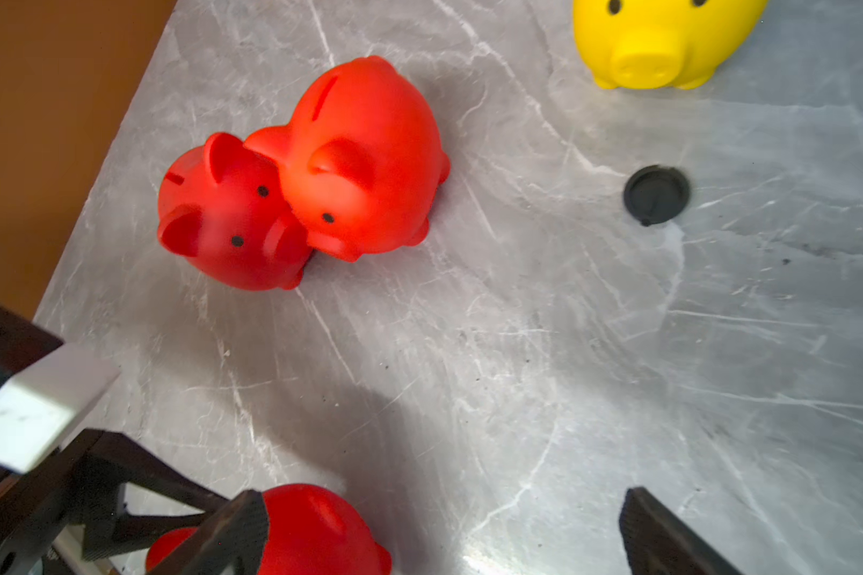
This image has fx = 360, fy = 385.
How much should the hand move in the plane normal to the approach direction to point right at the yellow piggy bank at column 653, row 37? 0.104 m to the right, then 0.119 m up
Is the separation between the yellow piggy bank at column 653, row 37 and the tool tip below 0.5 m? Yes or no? yes
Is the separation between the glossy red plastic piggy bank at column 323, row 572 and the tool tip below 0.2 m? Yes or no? yes
